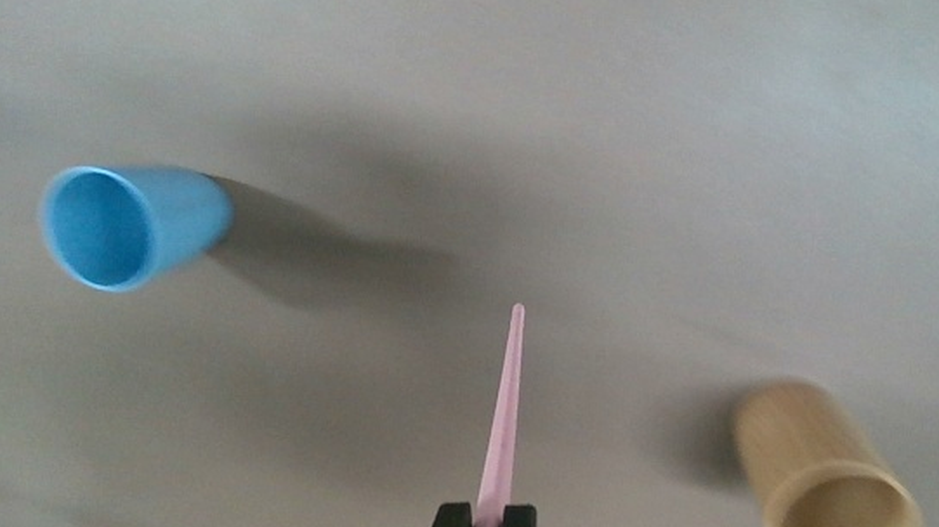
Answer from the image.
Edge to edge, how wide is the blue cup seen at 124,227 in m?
about 0.075 m
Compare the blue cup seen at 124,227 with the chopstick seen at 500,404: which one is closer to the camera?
the chopstick
